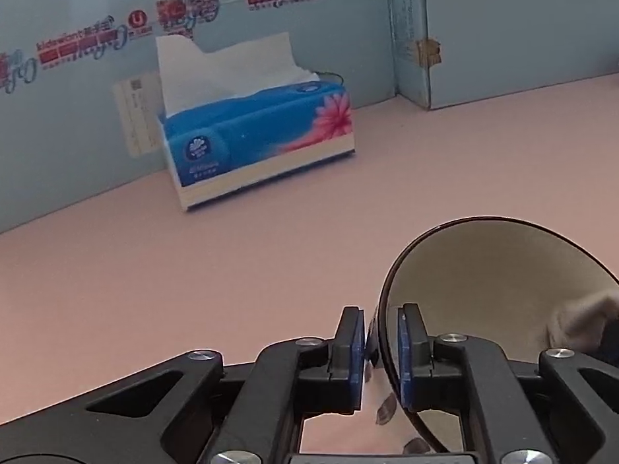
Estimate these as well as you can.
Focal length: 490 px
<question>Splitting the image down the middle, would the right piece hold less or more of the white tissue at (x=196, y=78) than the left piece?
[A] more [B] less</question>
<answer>B</answer>
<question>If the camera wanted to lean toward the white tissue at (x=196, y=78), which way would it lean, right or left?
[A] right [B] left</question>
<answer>B</answer>
